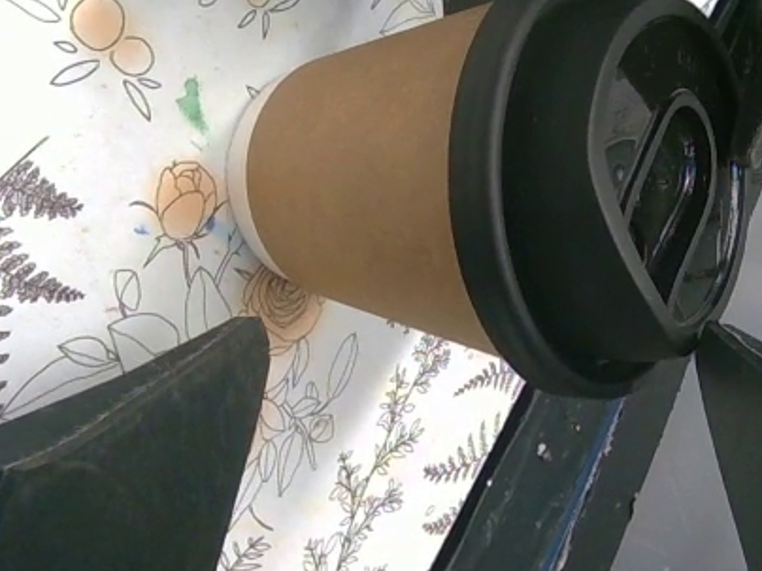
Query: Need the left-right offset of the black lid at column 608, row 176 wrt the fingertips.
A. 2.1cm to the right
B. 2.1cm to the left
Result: A
